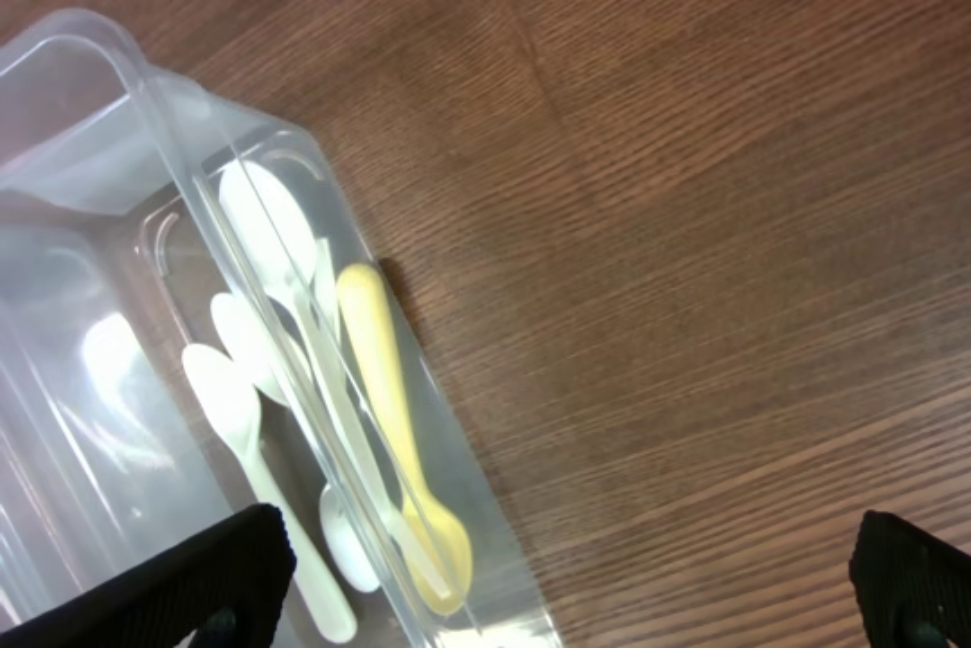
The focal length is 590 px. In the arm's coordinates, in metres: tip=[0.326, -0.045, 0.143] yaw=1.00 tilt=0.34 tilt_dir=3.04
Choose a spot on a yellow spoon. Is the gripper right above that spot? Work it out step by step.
Yellow spoon: pixel (362, 294)
Going straight down, the gripper lands at: (629, 358)
Offset right in the image ≈ -0.112 m
Offset up in the image ≈ 0.027 m
Image right, in the arm's axes = (cos(yaw), sin(yaw)) = (cos(1.00), sin(1.00)) = (0.540, 0.841)
Image up, in the arm's axes = (-sin(yaw), cos(yaw)) = (-0.841, 0.540)
Move = offset right × image right + offset up × image up = -0.112 × (0.540, 0.841) + 0.027 × (-0.841, 0.540) = (-0.083, -0.080) m
New position = tip + move = (0.326, -0.045) + (-0.083, -0.080) = (0.243, -0.125) m
Length of the move = √((-0.083)² + (-0.080)²) = 0.115 m
Lined up (within 0.02 m)? 0.115 ≥ 0.02, so no
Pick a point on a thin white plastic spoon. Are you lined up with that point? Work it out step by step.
Thin white plastic spoon: pixel (277, 243)
Going straight down, the gripper lands at: (629, 358)
Offset right in the image ≈ -0.150 m
Offset up in the image ≈ 0.048 m
Image right, in the arm's axes = (cos(yaw), sin(yaw)) = (cos(1.00), sin(1.00)) = (0.540, 0.841)
Image up, in the arm's axes = (-sin(yaw), cos(yaw)) = (-0.841, 0.540)
Move = offset right × image right + offset up × image up = -0.150 × (0.540, 0.841) + 0.048 × (-0.841, 0.540) = (-0.121, -0.100) m
New position = tip + move = (0.326, -0.045) + (-0.121, -0.100) = (0.205, -0.145) m
Length of the move = √((-0.121)² + (-0.100)²) = 0.157 m
Lined up (within 0.02 m)? 0.157 ≥ 0.02, so no
